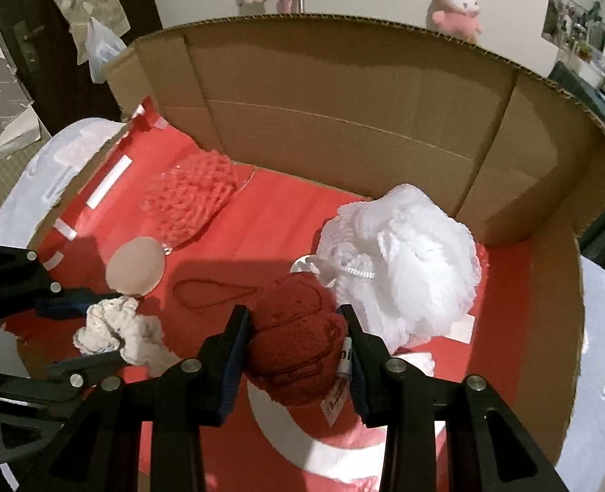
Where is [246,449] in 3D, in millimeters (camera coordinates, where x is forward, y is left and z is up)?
(129, 32, -121)

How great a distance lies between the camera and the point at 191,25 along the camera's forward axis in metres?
0.13

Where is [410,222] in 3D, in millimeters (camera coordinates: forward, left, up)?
(123, -51, 11)

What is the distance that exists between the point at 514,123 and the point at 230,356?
0.17 m

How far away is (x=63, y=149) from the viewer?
31.2 centimetres

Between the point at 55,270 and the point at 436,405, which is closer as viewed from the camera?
the point at 436,405

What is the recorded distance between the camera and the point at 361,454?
0.408ft

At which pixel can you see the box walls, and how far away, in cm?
(338, 105), 15.4 cm

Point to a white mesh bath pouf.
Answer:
(405,270)

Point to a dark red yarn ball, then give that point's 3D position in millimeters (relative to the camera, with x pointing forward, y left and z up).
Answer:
[294,337], at (92, 3, -32)

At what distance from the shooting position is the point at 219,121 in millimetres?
208

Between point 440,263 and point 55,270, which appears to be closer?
point 440,263

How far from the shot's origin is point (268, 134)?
200mm

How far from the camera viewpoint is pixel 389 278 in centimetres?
12.3

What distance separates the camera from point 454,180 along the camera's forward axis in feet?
0.52

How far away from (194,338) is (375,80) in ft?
0.63

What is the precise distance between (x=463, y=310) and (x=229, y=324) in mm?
116

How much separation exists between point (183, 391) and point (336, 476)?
0.12 metres

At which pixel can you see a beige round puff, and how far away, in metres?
[135,270], 0.181 metres

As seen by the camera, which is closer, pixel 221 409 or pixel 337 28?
pixel 221 409

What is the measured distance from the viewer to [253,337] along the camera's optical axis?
10.4cm
